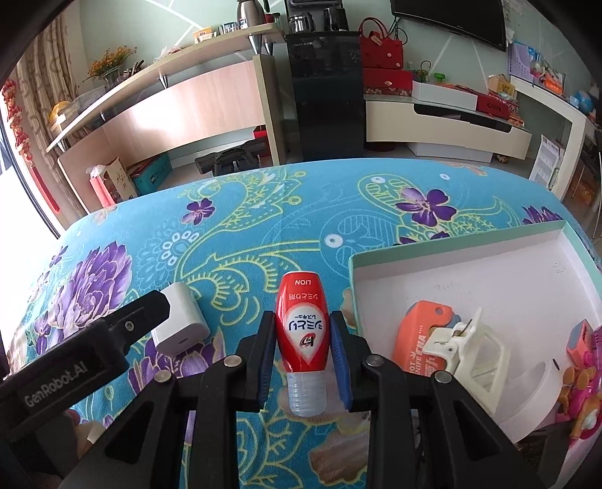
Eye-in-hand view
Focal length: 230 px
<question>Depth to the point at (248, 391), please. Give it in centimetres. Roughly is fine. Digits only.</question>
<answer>7</answer>
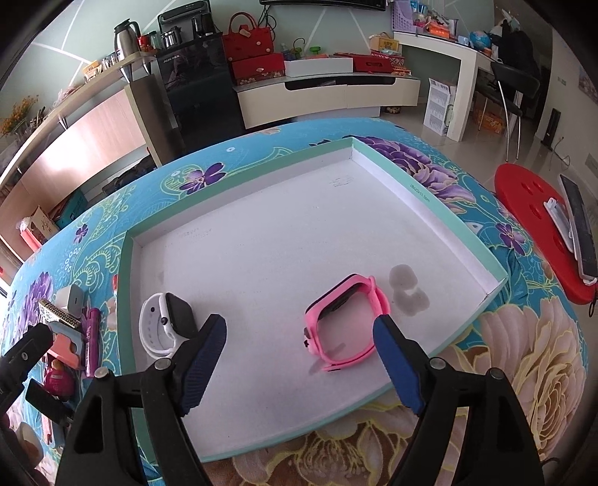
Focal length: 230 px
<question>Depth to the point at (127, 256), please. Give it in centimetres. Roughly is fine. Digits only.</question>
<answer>19</answer>
